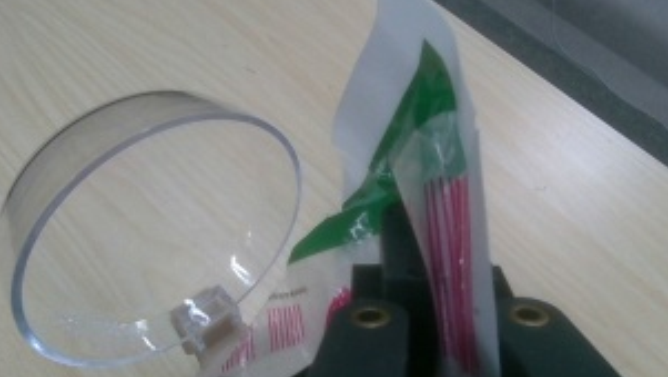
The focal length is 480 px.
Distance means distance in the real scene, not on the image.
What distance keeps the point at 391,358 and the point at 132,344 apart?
0.107 metres

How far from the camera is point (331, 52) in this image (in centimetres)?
40.3

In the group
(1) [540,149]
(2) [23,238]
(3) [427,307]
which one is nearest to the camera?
(3) [427,307]

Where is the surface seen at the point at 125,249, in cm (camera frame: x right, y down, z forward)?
(-11.7, 3.5, 28.2)

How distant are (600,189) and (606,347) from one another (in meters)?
0.127

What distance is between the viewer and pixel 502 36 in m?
1.524

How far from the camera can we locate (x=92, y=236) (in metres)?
0.284

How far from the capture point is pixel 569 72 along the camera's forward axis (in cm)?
146.6

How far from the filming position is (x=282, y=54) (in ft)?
1.289

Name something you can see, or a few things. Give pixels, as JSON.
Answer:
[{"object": "clear lid", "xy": [154, 227]}]

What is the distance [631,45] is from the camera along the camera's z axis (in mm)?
1596

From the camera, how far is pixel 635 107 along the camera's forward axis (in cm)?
141.0

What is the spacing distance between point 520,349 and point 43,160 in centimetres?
10.2

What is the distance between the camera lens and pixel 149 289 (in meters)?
0.270

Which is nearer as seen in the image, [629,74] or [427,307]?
[427,307]

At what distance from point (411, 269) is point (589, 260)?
285 millimetres

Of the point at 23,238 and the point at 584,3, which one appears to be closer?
the point at 23,238

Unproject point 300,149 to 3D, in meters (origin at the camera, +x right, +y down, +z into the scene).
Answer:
(-0.022, -0.027, 0.341)
